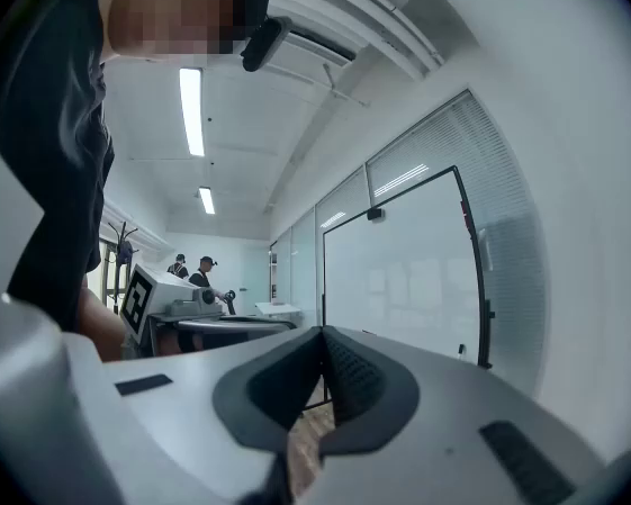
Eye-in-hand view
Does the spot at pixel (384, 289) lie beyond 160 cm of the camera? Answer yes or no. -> no
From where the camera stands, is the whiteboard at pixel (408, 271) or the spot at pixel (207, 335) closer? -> The spot at pixel (207, 335).
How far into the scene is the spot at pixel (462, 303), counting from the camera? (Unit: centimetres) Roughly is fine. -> Somewhere near 55 cm.
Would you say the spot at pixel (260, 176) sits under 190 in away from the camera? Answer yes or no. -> yes
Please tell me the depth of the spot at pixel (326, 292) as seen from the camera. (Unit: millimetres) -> Looks like 1524 mm.
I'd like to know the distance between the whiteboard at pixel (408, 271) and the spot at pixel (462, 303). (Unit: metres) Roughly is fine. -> The distance is about 0.31 m.
